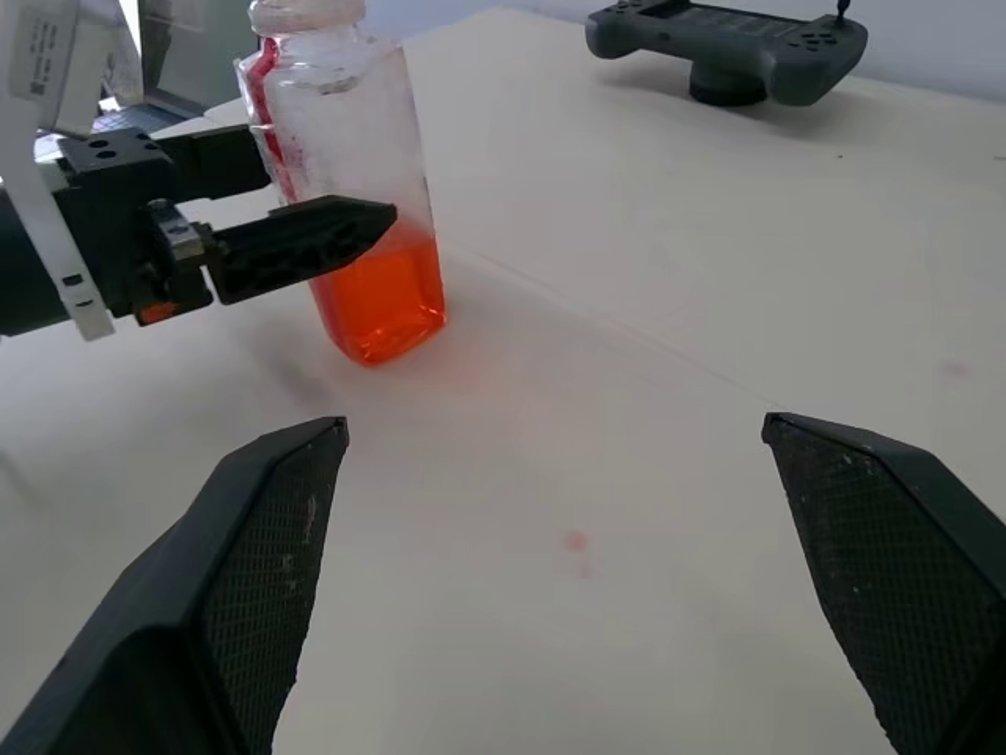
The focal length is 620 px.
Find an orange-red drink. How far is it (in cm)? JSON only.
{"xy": [378, 299], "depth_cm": 27.1}
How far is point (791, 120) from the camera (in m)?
0.456
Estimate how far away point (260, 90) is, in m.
0.204
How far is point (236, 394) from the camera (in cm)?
27.8
